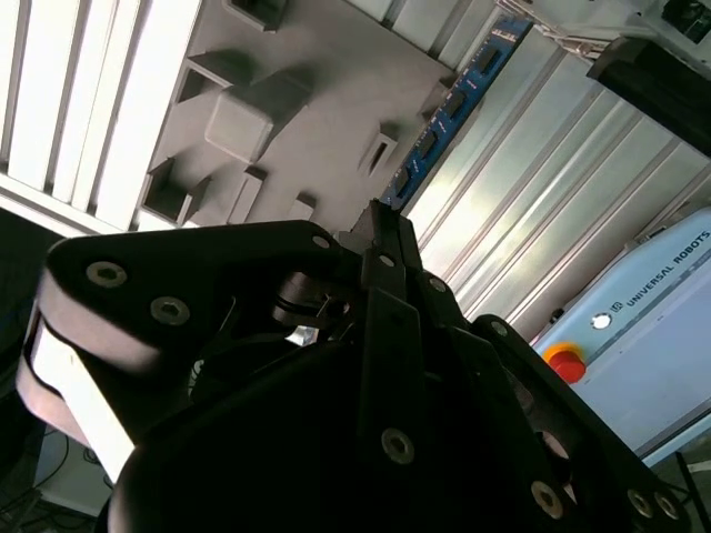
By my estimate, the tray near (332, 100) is 332 millimeters from the camera.
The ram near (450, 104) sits 158 millimeters from the camera.
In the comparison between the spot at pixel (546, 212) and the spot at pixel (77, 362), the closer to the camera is the spot at pixel (77, 362).
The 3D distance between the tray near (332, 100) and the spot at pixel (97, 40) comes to 180 millimeters.
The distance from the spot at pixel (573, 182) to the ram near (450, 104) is 246 millimeters.
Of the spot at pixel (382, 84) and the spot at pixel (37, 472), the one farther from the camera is the spot at pixel (37, 472).
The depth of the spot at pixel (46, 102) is 350 millimeters.
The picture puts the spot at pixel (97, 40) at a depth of 324 millimeters.
